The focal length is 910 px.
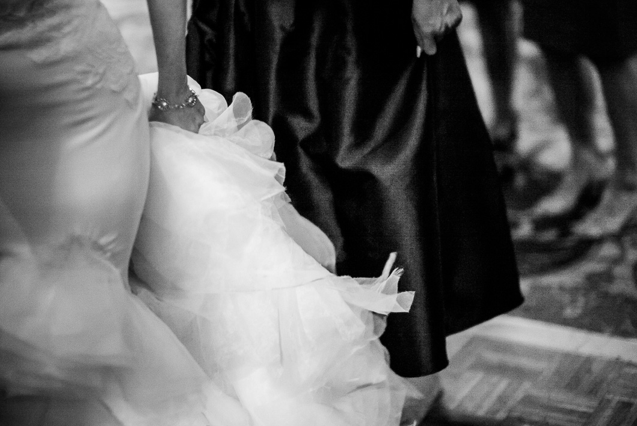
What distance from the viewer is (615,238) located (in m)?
2.73

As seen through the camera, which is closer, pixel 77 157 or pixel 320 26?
pixel 77 157

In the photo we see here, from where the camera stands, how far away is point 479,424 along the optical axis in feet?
6.40

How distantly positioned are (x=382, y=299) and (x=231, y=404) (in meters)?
0.32

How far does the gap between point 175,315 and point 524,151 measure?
81.8 inches

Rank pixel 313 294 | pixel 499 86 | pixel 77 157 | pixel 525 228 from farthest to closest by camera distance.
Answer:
pixel 499 86 > pixel 525 228 > pixel 313 294 > pixel 77 157

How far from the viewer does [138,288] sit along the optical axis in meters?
1.62

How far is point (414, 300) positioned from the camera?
190 centimetres

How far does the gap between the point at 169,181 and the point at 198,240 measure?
0.11 m

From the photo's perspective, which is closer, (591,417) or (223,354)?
(223,354)

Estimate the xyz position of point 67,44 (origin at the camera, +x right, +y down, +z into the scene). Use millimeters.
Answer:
(-361, -242, 1316)

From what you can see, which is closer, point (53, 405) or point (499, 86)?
point (53, 405)

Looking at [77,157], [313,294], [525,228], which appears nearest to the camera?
[77,157]

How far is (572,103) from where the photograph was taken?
327 cm

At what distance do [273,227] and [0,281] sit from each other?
0.46m

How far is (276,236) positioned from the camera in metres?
1.61

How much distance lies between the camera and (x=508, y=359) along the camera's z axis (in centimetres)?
219

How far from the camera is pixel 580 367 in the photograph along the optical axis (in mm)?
2128

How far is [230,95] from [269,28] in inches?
6.9

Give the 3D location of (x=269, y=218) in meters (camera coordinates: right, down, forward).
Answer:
(-0.09, 0.01, 1.62)

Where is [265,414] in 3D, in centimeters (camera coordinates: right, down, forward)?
(-9, 35, 160)

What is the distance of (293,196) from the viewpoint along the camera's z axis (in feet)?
6.41

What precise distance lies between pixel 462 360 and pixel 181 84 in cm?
104
